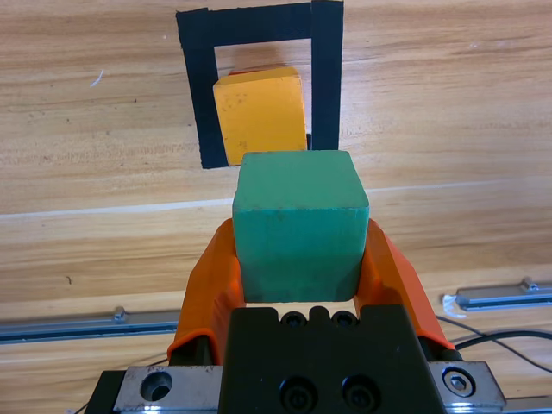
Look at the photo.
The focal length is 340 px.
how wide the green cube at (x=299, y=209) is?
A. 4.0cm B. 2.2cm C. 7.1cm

A

